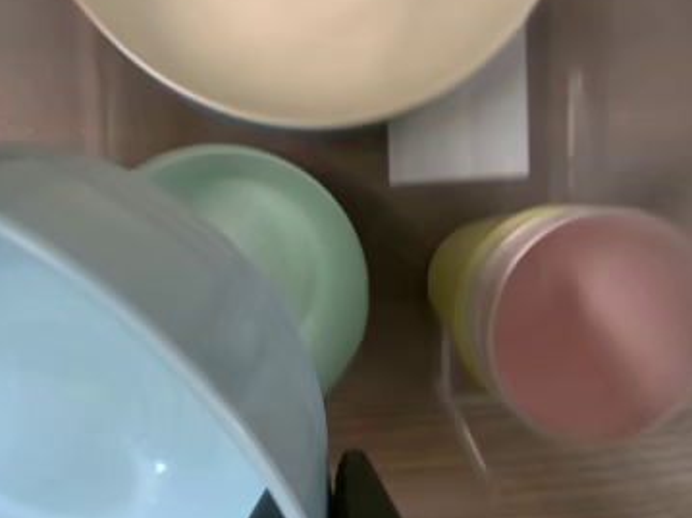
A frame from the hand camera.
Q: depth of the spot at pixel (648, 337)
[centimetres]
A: The spot at pixel (648, 337) sits about 20.9 cm away.
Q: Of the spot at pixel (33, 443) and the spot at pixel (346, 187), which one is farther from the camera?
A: The farther one is the spot at pixel (346, 187).
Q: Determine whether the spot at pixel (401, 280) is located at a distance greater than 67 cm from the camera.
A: no
